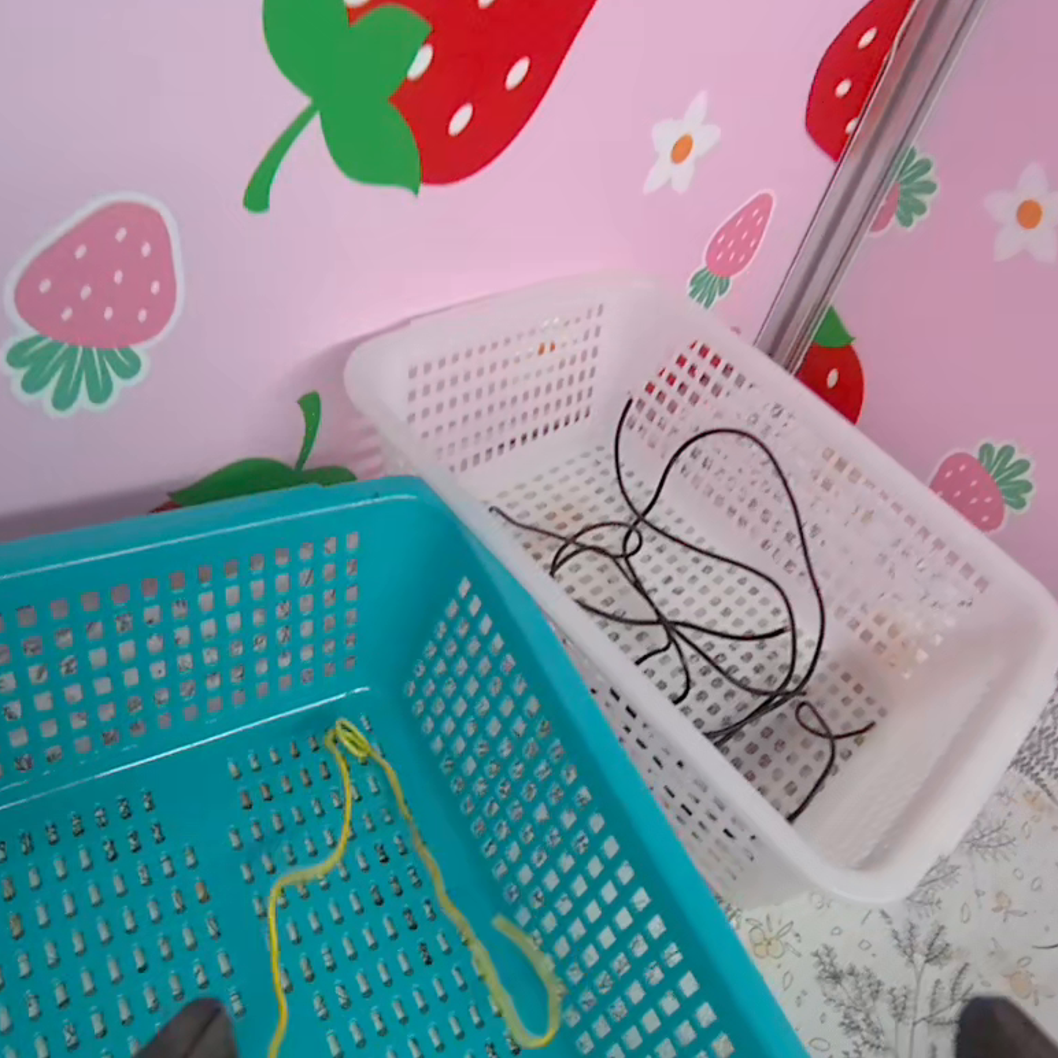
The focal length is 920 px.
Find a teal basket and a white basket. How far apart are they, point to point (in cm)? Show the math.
Teal basket: at (26, 779), depth ≈ 37.3 cm
White basket: at (492, 391), depth ≈ 55.2 cm
Gap in the image plane ≈ 23.8 cm
Depth gap = 55.2 - 37.3 = 17.9 cm
Total distance = √(gap in the image plane² + depth gap²) = √(23.8² + 17.9²) = 29.8 cm
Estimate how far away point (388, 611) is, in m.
0.438
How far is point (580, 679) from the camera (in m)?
0.375
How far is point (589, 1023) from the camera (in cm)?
36.3
